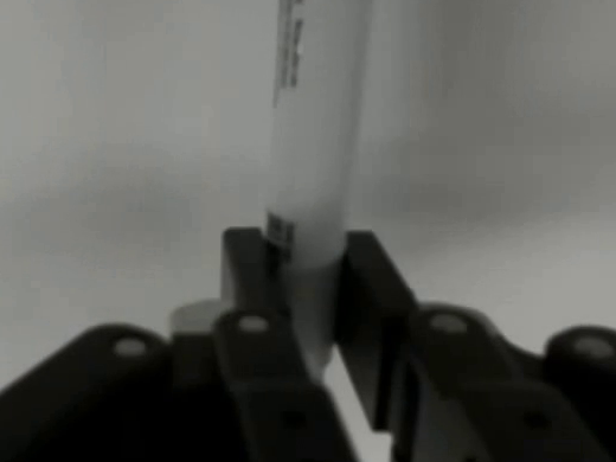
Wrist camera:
The 3D distance between the marker at (322, 29) and the spot at pixel (444, 19) comes to 0.065 m.
The picture puts the marker at (322, 29) at a depth of 0.137 m.
From the viewpoint of this photo, the spot at pixel (274, 357) is 0.122 m away.
Comparing the spot at pixel (256, 417) with the spot at pixel (40, 136), the nearer to the camera is the spot at pixel (256, 417).
When the spot at pixel (469, 51) and the spot at pixel (187, 326) are compared by distance to the camera, the closer is the spot at pixel (187, 326).
In camera coordinates, the spot at pixel (444, 19) has a depth of 0.194 m.
The spot at pixel (172, 63) appears at a camera distance of 0.194 m.
